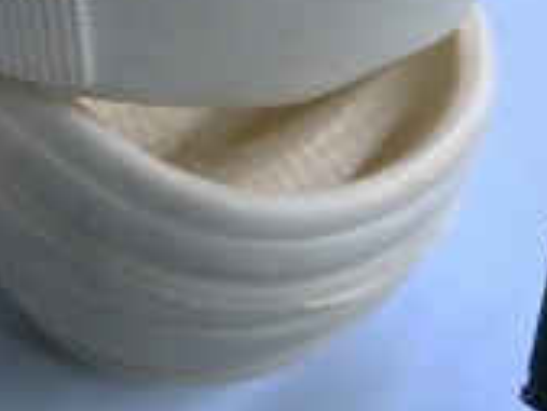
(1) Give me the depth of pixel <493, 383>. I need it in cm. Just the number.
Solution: 16.2
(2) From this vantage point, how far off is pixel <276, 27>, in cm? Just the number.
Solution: 8.9
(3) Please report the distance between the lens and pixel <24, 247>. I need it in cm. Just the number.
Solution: 12.0
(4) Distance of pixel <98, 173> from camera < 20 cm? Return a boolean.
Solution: True
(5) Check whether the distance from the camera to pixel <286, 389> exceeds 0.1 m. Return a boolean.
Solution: True
